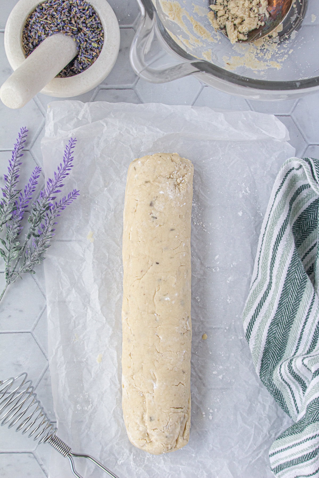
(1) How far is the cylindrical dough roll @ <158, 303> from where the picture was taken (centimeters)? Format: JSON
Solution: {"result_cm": 41.0}
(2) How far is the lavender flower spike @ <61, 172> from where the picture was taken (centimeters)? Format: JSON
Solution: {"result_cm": 43.3}
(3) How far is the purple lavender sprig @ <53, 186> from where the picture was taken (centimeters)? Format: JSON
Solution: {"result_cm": 43.4}
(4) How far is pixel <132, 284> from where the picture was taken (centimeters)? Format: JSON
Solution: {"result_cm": 41.6}
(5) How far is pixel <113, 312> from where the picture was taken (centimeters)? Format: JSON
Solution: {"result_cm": 44.7}
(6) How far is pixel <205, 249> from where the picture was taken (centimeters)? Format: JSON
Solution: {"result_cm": 45.8}
